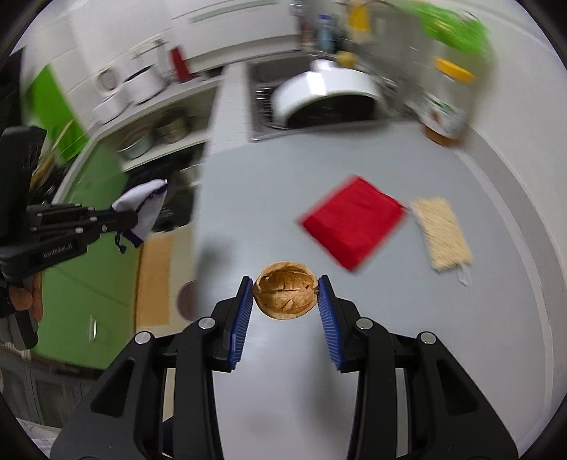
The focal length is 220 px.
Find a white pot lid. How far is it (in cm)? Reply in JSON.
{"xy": [326, 88], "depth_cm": 29.6}
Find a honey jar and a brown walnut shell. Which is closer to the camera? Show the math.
Honey jar: pixel (448, 106), depth ≈ 26.3 cm
Brown walnut shell: pixel (285, 294), depth ≈ 12.2 cm
Comparison: 12.2 < 26.3
Closer to the camera: brown walnut shell
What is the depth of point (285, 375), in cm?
18.9
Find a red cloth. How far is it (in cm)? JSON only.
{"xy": [351, 225], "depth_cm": 26.4}
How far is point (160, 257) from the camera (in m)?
1.28
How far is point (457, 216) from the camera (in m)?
0.26
